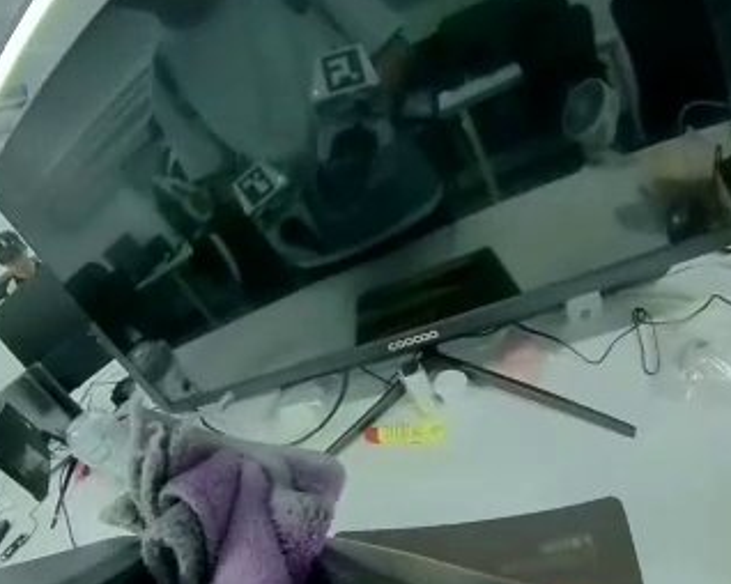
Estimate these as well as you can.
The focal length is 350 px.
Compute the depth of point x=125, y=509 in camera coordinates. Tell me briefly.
Point x=125, y=509 is at a depth of 7.2 centimetres.

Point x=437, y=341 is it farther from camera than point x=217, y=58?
Yes

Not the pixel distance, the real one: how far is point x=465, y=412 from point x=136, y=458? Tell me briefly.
The direct distance between point x=465, y=412 and point x=136, y=458 works out to 34.4 centimetres.

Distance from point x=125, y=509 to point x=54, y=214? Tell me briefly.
As the crow flies, point x=54, y=214 to point x=125, y=509 is 32.6 centimetres.

